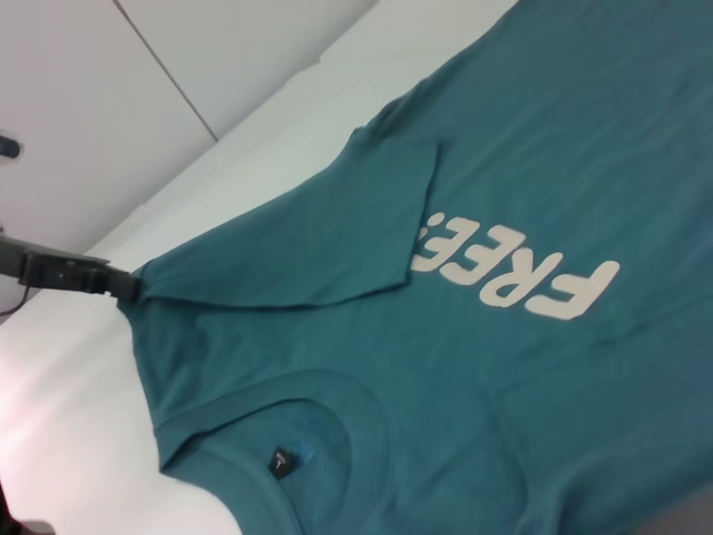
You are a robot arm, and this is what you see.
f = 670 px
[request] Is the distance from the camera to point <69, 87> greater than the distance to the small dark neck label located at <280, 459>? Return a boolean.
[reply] true
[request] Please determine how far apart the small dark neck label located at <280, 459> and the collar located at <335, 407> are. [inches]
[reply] 1.7
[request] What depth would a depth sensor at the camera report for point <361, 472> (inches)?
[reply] 13.9
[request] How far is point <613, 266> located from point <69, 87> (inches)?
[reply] 28.5
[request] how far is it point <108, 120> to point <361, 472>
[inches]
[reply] 27.0
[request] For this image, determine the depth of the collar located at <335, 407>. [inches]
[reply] 15.7
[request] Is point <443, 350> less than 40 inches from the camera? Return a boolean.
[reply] true
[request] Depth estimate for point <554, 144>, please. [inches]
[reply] 19.5
